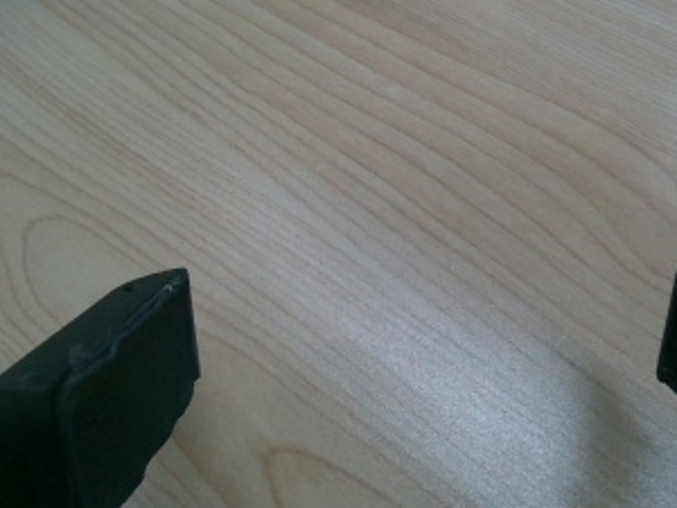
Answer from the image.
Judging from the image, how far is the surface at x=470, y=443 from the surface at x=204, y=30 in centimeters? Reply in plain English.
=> Around 17 cm.
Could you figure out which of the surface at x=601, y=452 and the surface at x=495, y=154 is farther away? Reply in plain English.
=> The surface at x=495, y=154 is further away.
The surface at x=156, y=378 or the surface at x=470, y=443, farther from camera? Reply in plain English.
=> The surface at x=470, y=443 is the more distant one.
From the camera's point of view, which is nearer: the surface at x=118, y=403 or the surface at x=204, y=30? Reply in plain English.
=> It's the surface at x=118, y=403.
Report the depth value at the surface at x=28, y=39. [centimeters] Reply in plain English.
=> It's 20 cm away.
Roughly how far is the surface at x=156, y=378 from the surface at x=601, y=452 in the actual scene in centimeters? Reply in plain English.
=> Straight line: 9 cm.
